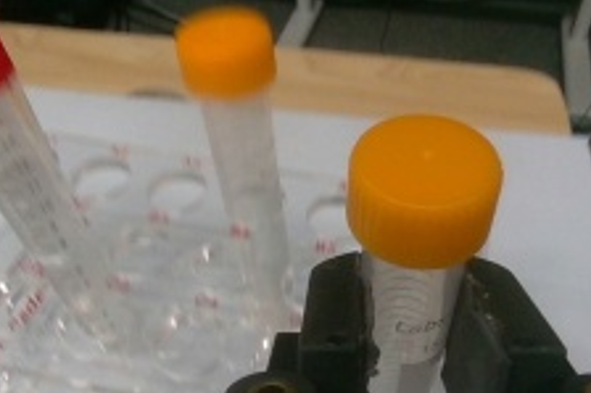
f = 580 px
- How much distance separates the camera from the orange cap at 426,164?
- Roughly 2.5 inches.
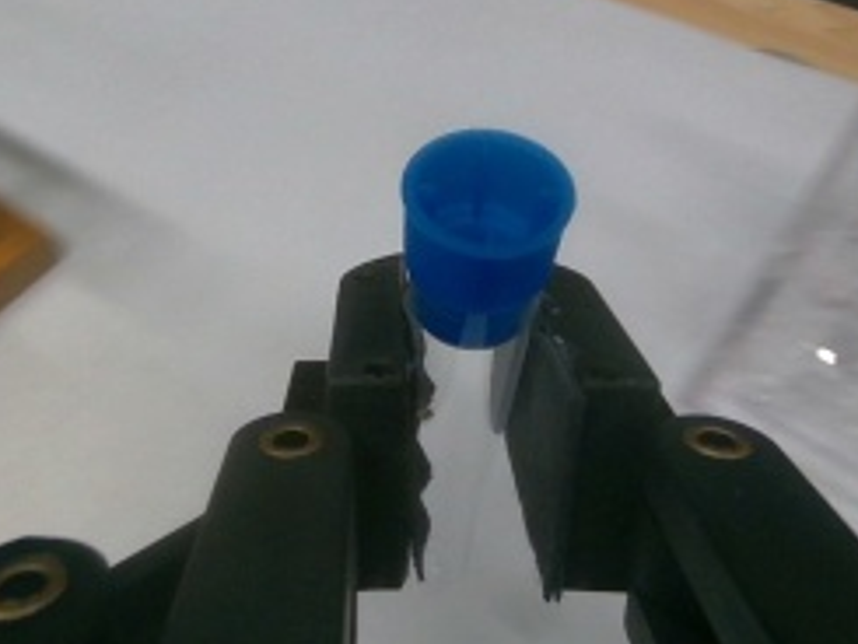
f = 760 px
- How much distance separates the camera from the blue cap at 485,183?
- Roughly 3.0 inches.
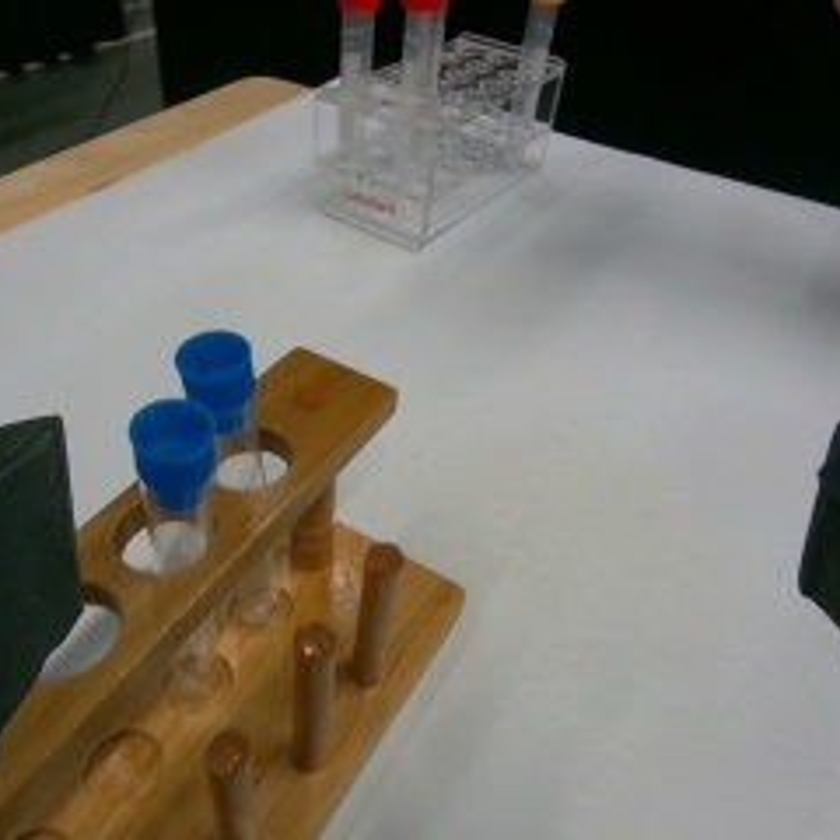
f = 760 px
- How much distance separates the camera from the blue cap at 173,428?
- Roughly 5.8 inches.
